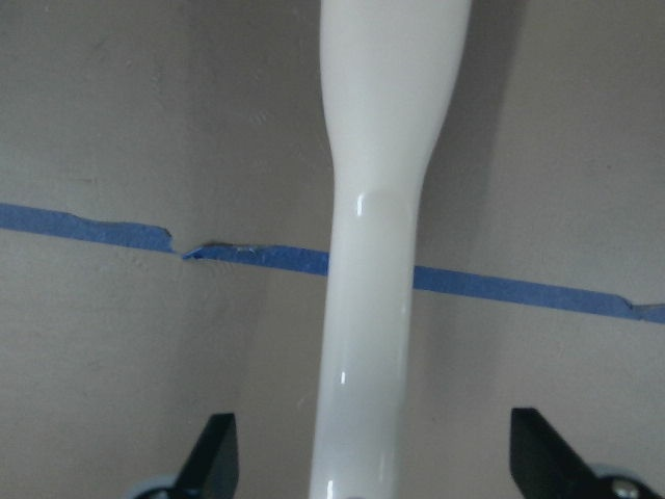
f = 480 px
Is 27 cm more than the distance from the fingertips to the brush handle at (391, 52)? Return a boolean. true
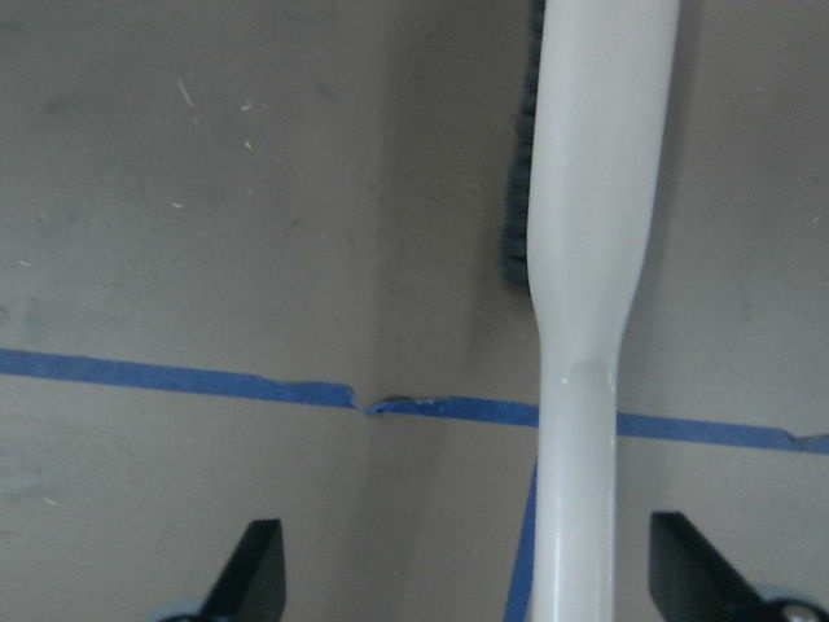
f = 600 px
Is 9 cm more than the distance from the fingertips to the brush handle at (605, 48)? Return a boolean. false
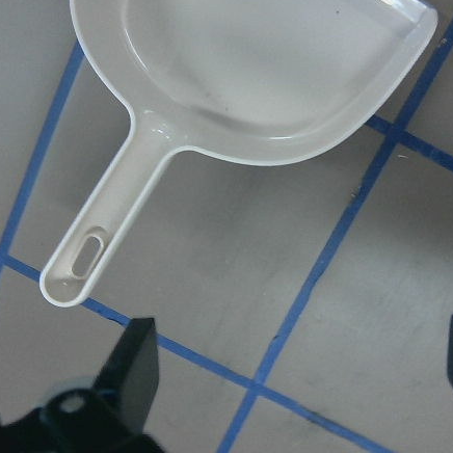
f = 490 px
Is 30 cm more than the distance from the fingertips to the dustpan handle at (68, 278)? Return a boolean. true
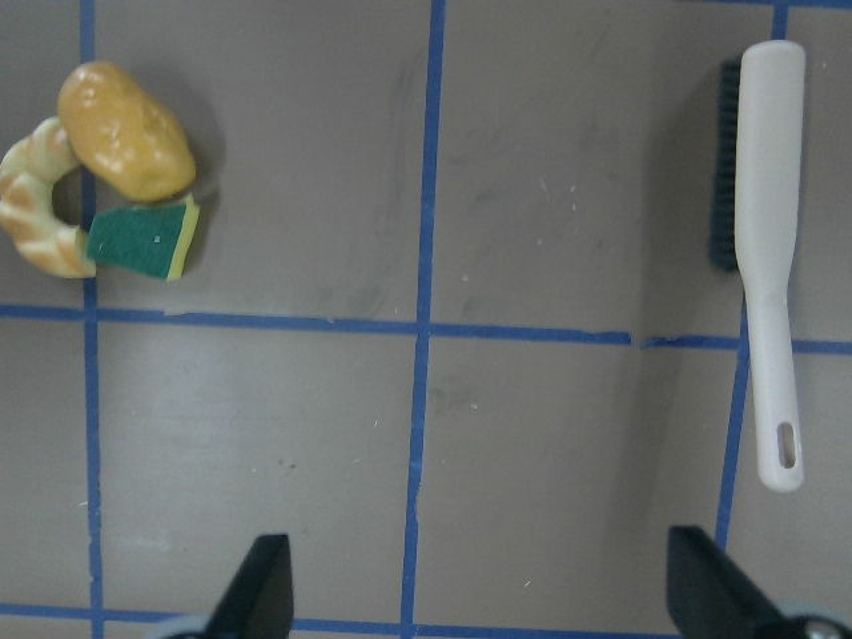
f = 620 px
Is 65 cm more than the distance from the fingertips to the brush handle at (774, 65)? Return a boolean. true
